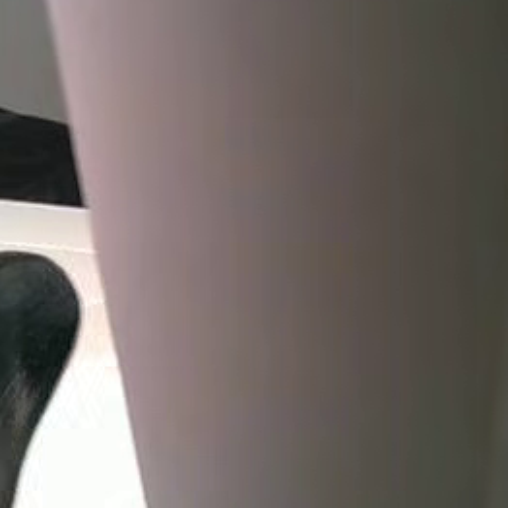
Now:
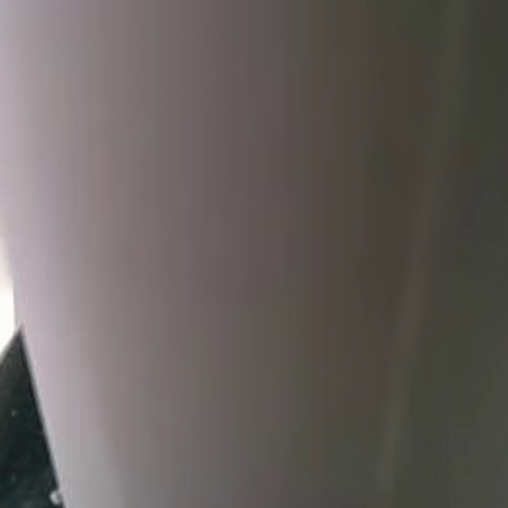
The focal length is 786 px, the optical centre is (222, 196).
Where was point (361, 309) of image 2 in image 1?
out of view
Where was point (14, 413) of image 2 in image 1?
on the gripper
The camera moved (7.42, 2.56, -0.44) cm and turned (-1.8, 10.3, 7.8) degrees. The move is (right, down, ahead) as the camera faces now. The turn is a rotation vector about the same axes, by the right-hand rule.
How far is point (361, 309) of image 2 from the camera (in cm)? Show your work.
Same point in image 1: out of view, so can't triangulate
Depth ~ 4.8 cm
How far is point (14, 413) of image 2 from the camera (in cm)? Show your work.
Same point in image 1: it moves with the camera, so can't triangulate
Depth ~ 6.7 cm
